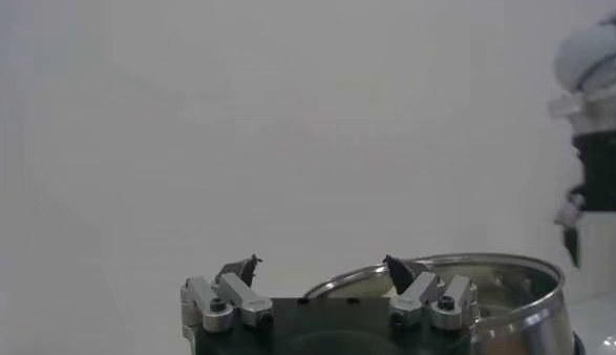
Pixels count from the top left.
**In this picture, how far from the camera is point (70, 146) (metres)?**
Around 0.612 metres.

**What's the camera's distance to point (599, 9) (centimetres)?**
About 85.4 centimetres.

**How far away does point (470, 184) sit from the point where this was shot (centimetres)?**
The camera is 78.7 centimetres from point (470, 184).

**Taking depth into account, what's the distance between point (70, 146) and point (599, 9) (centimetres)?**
Roughly 120.6 centimetres in a straight line.

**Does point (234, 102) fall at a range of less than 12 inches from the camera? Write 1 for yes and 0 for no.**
0

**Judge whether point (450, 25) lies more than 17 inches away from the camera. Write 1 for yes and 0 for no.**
1

